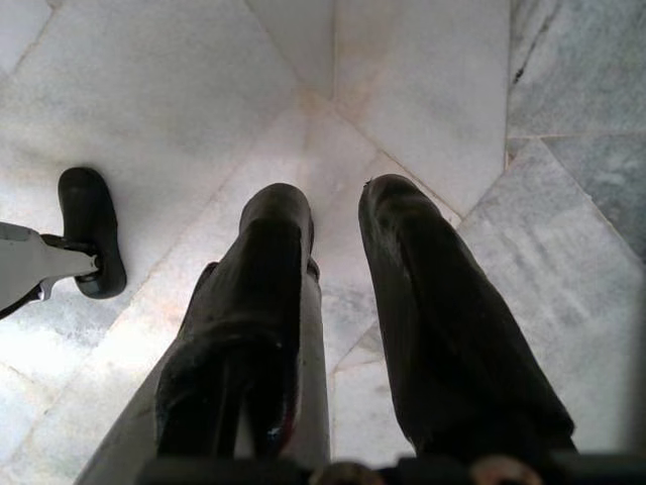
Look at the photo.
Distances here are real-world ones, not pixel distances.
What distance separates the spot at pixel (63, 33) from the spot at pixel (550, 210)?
77.3 centimetres
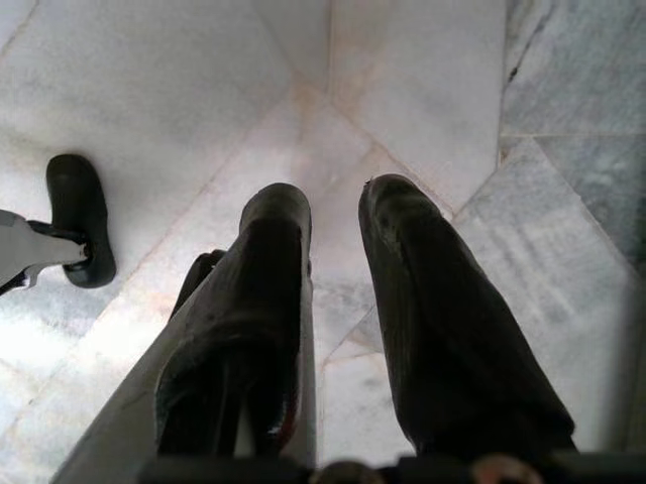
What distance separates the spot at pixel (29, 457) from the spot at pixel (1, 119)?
55.0 centimetres
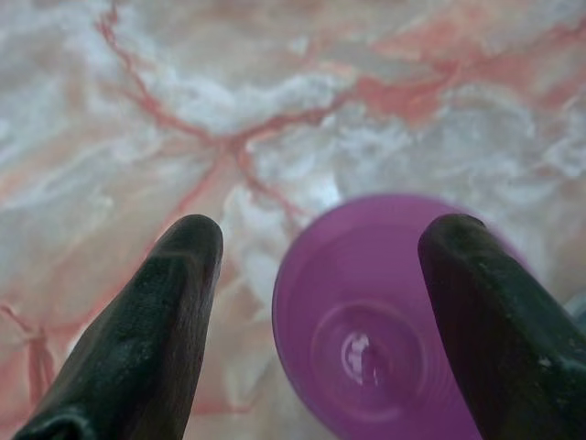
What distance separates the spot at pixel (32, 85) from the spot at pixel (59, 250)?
16.1 centimetres
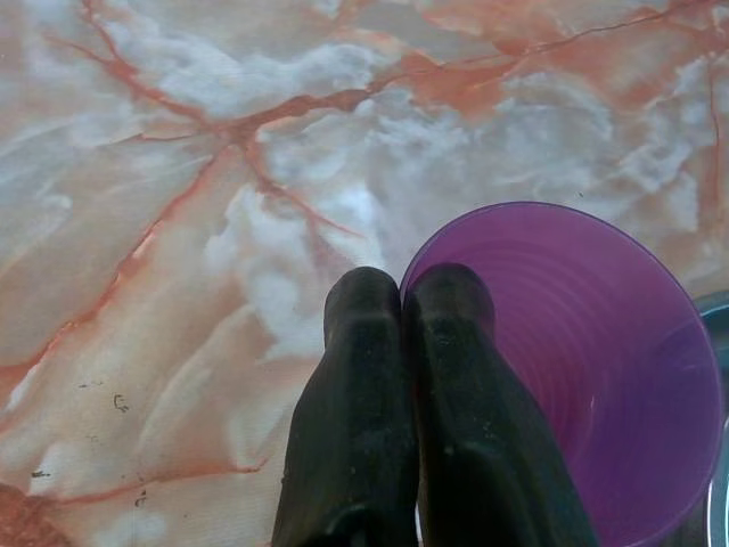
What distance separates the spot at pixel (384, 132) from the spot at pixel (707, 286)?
16.6 centimetres
